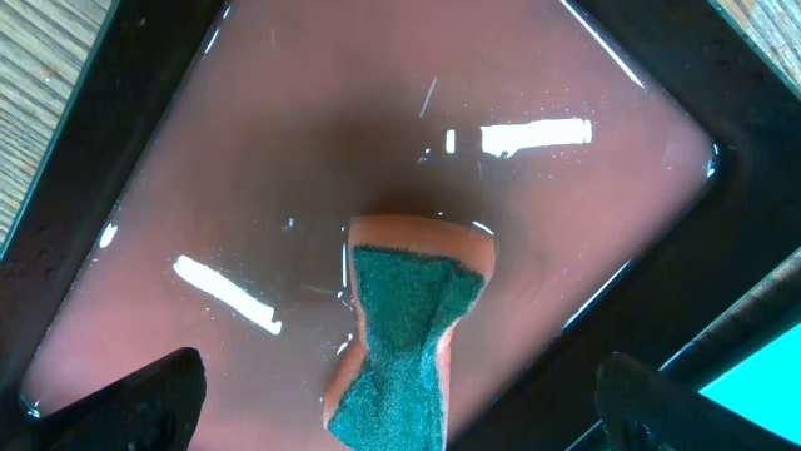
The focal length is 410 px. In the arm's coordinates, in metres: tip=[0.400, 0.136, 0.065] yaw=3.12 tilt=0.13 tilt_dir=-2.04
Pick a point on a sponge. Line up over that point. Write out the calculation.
Sponge: pixel (421, 263)
Going straight down, the gripper lands at: (392, 287)
Error right in the picture ≈ 0.010 m
Error up in the picture ≈ 0.008 m
Picture right, in the arm's axes = (cos(yaw), sin(yaw)) = (cos(3.12), sin(3.12)) = (-1.000, 0.022)
Picture up, in the arm's axes = (-sin(yaw), cos(yaw)) = (-0.022, -1.000)
Move = error right × picture right + error up × picture up = 0.010 × (-1.000, 0.022) + 0.008 × (-0.022, -1.000) = (-0.010, -0.008) m
Goal = tip + move = (0.400, 0.136) + (-0.010, -0.008) = (0.390, 0.128) m
Length of the move = √((-0.010)² + (-0.008)²) = 0.013 m
Already lined up (within 0.02 m)? 0.013 < 0.02, so yes
